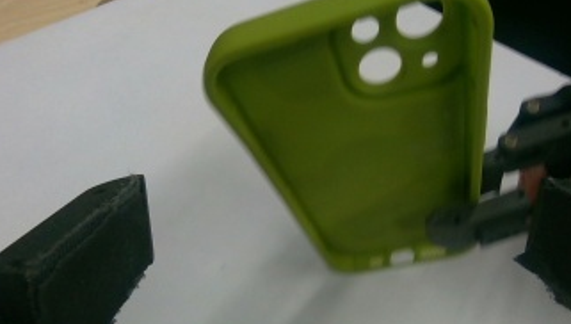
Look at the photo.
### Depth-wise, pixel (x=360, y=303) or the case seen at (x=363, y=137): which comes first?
case seen at (x=363, y=137)

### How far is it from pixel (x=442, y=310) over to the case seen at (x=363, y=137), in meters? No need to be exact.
0.14

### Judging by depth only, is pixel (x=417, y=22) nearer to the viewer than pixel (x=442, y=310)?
No

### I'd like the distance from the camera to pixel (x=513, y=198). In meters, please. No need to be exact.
0.15

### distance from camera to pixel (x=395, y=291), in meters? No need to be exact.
0.23

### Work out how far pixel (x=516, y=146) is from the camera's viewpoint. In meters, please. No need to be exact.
0.16

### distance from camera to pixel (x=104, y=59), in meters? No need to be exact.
0.31

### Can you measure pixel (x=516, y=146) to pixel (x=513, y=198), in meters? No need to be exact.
0.03

